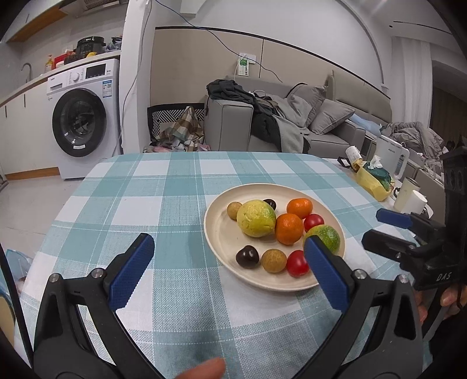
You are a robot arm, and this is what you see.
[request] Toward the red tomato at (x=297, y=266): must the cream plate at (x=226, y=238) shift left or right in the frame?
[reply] right
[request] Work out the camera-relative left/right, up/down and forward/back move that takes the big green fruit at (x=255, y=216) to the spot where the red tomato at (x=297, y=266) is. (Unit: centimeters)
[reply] right 5.0, down 5.9 and back 4.7
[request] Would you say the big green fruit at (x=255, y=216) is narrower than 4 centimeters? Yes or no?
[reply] No.
